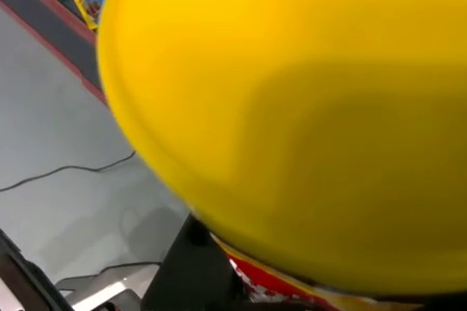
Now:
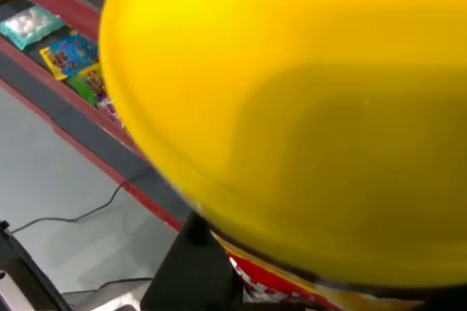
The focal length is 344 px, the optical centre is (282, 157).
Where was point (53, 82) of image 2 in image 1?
[85, 32]
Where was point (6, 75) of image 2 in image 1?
[40, 26]
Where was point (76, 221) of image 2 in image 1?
[99, 171]
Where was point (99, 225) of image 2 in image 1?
[120, 177]
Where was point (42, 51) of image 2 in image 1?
[76, 0]
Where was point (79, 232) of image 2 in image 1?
[101, 182]
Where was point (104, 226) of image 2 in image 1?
[125, 178]
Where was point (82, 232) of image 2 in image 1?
[104, 182]
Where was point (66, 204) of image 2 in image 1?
[90, 154]
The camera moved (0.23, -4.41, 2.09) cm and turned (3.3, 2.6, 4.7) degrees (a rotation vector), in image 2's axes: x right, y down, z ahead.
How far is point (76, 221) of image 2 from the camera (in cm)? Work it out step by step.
Same point in image 1: (99, 171)
Lens distortion: small
With the camera's turn undone = (99, 171) rotated by (-3.3, -2.6, -4.7) degrees = (80, 208)
Shift in y = 208 - 221 = -13 px
Pixels from centre = 208 - 157 = 51 px
Depth = (focal length × move down - pixels from centre × move ahead) / shift = (344 × (-4.41) - 51 × 2.09) / (-13) = (-1517.04 - 106.59) / (-13) = -1623.63 / (-13) = 124.9 cm
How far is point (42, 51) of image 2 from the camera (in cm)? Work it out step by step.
Same point in image 1: (76, 0)
Lens distortion: small
With the camera's turn undone = (76, 0) rotated by (-3.3, -2.6, -4.7) degrees = (48, 37)
Shift in y = 37 - 51 = -14 px
Pixels from centre = 37 - 157 = -120 px
Depth = (focal length × move down - pixels from centre × move ahead) / shift = (344 × (-4.41) - (-120) × 2.09) / (-14) = (-1517.04 - (-250.8)) / (-14) = -1266.24 / (-14) = 90.4 cm
